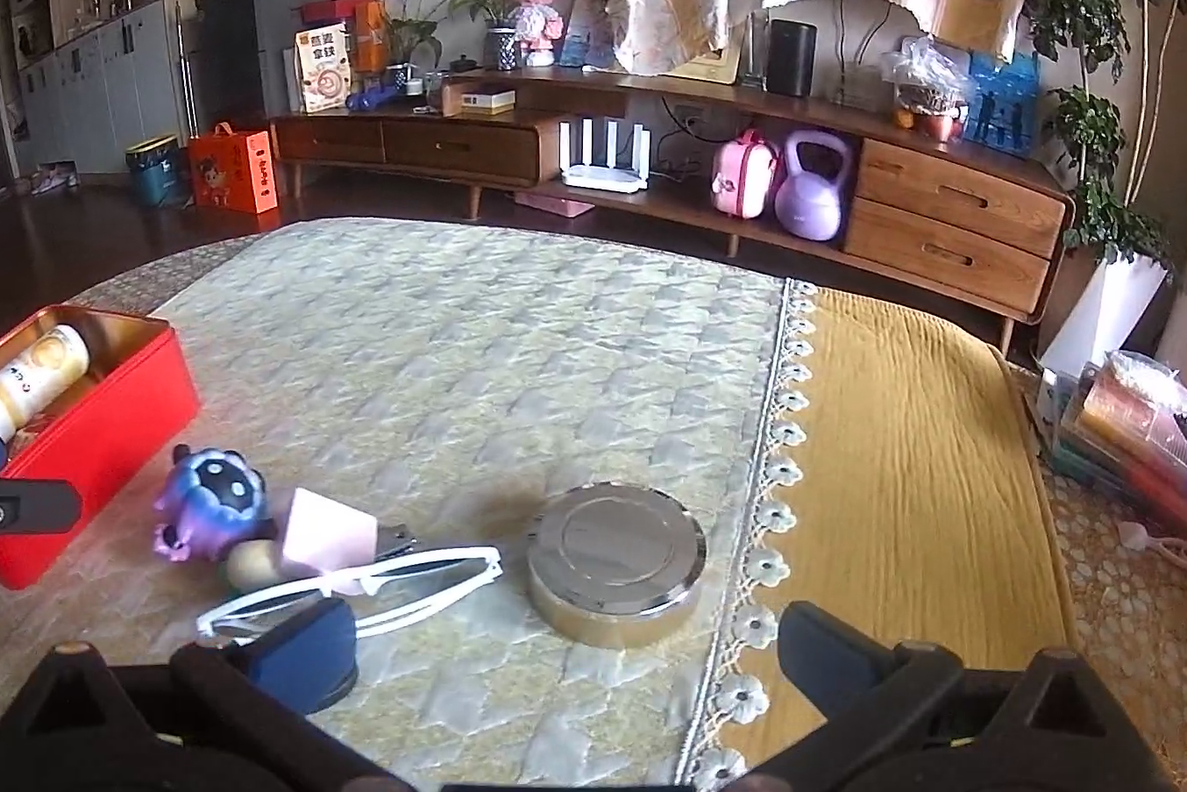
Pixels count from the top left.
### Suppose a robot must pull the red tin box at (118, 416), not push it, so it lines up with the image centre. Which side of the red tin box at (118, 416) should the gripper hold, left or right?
right

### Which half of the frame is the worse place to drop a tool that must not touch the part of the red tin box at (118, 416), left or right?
left

